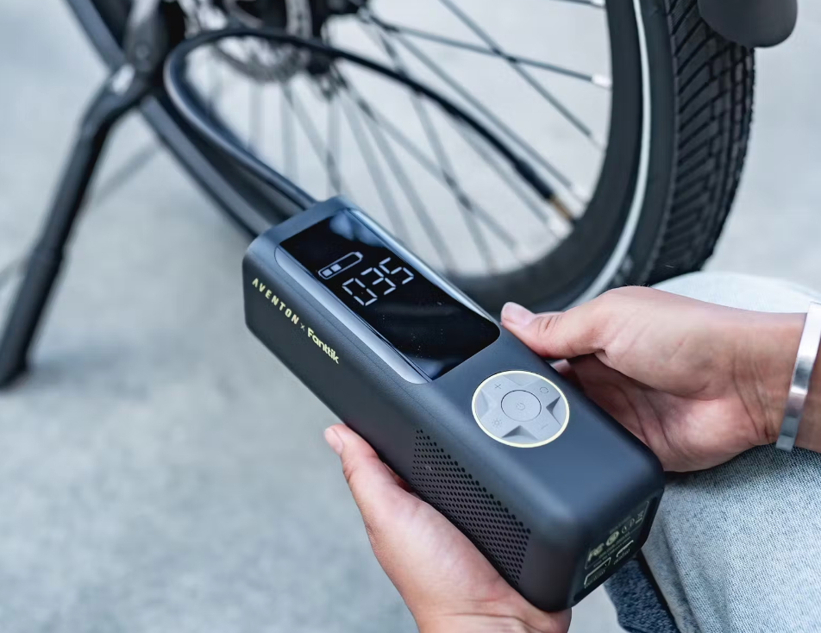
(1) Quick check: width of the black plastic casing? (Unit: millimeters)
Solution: Roughly 64 mm
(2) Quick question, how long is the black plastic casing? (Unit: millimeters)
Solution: Roughly 169 mm
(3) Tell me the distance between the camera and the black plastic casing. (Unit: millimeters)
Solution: Roughly 517 mm
